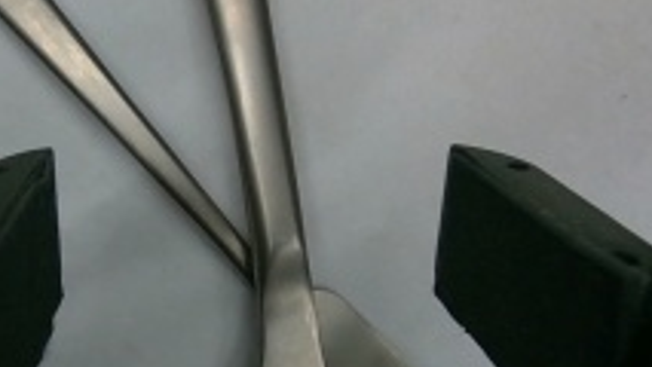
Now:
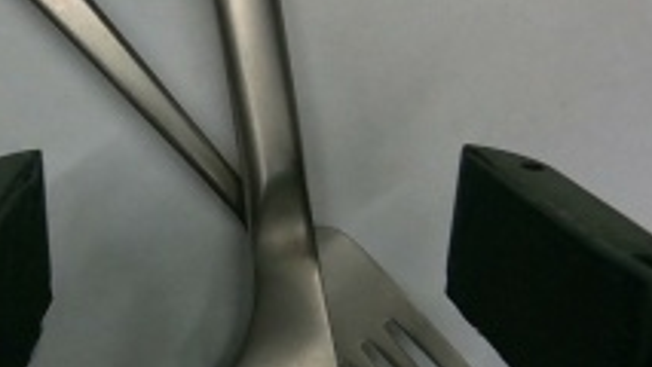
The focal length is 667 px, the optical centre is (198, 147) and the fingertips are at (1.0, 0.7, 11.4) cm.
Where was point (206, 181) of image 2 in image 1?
[216, 244]
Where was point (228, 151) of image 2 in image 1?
[237, 221]
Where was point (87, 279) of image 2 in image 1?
[107, 326]
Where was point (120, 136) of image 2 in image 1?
[127, 187]
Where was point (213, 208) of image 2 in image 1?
[222, 268]
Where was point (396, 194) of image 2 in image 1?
[382, 259]
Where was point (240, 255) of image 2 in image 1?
[247, 310]
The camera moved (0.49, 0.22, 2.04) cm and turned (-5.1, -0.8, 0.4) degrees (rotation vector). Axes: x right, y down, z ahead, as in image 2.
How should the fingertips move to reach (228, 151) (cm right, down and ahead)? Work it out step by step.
Match in image 1: (237, 221)
Lens distortion: small
Without the rotation = (237, 221) rotated by (5.1, 0.8, -0.4) degrees = (246, 161)
Disparity in x = 246 − 228 = 18 px
Pixels from centre = 246 − 198 = 48 px
Depth = (focal length × move right − pixels from centre × move ahead) ÷ disparity = (667 × 0.49 − 48 × 2.04) ÷ 18 = (326.83 − 97.92) ÷ 18 = 228.91 ÷ 18 = 12.7 cm
Right of the camera = (x − centre x) × depth ÷ focal length = (228 − 198) × 12.7 ÷ 667 = 0.6 cm
Down from the camera = (y − centre y) × depth ÷ focal length = (151 − 147) × 12.7 ÷ 667 = 0.1 cm
Offset = (right, down, depth) − fingertips = (0.6, 0.1, 12.7) − (1.0, 0.7, 11.4) = (-0.4, -0.6, 1.3) cm
Between the fingers? maybe
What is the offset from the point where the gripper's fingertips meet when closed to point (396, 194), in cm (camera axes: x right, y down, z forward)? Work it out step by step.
Match in image 1: (382, 259)
Lens distortion: small
Without the rotation = (382, 259) rotated by (5.1, 0.8, -0.4) degrees = (391, 198)
Disparity in x = 391 − 396 = -5 px, too small to triangulate
Estimated depth ≈ 12.6 cm
Right of the camera = (x − centre x) × depth ÷ focal length = (396 − 198) × 12.6 ÷ 667 = 3.7 cm
Down from the camera = (y − centre y) × depth ÷ focal length = (194 − 147) × 12.6 ÷ 667 = 0.9 cm
Offset = (right, down, depth) − fingertips = (3.7, 0.9, 12.6) − (1.0, 0.7, 11.4) = (2.7, 0.2, 1.2) cm
Between the fingers? maybe
